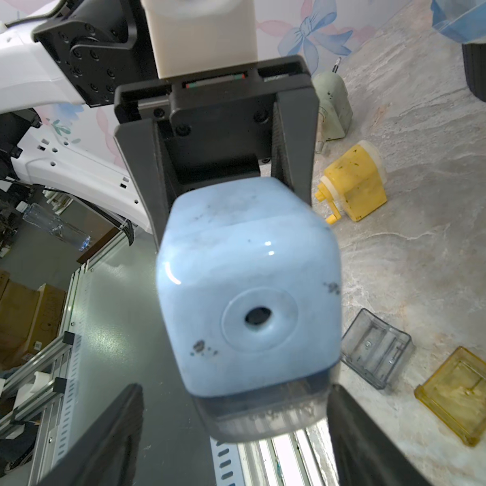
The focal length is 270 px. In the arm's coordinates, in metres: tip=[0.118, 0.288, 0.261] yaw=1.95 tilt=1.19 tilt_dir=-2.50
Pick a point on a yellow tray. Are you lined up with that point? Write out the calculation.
Yellow tray: at (467, 392)
Spot straight below the gripper: (240, 398)
Error right in the image ≈ 0.081 m
Error up in the image ≈ 0.033 m
Image right, in the arm's axes = (cos(yaw), sin(yaw)) = (cos(1.95), sin(1.95)) = (-0.370, 0.929)
Image up, in the arm's axes = (-sin(yaw), cos(yaw)) = (-0.929, -0.370)
Move = error right · image right + error up · image up = 0.081 · (-0.370, 0.929) + 0.033 · (-0.929, -0.370) = (-0.061, 0.063) m
New position = tip + move = (0.118, 0.288) + (-0.061, 0.063) = (0.057, 0.351) m
Length of the move = √((-0.061)² + 0.063²) = 0.088 m
Lined up (within 0.02 m)? 0.088 ≥ 0.02, so no
